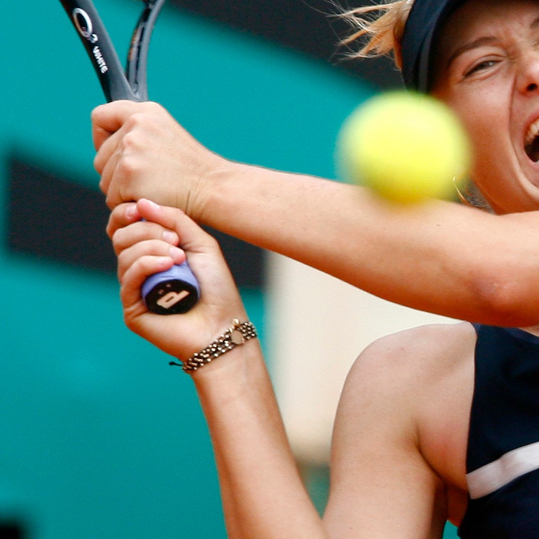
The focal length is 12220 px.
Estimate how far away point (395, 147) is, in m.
8.33
